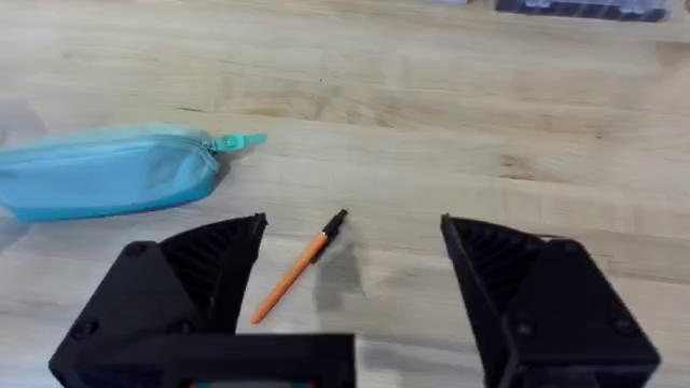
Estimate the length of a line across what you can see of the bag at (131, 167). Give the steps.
Real size: about 9.0 cm
Opposite edges: (127, 125), (137, 211)
Size in pixels = sqrt((137 - 127)^2 + (211 - 125)^2) = 87 px
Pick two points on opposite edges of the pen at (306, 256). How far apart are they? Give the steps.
Real size: about 14.8 cm
Opposite edges: (250, 321), (346, 211)
Size in pixels = sqrt((346 - 250)^2 + (321 - 211)^2) = 146 px
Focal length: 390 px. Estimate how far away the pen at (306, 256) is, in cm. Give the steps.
Depth = focal length * real size / size in pixels = 390 * 14.8 / 146 = 39.5 cm
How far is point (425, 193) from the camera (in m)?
0.421
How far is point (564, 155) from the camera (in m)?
0.424
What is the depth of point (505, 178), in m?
0.420
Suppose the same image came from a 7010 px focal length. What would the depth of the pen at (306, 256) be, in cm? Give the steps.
Depth = focal length * real size / size in pixels = 7010 * 14.8 / 146 = 710.6 cm
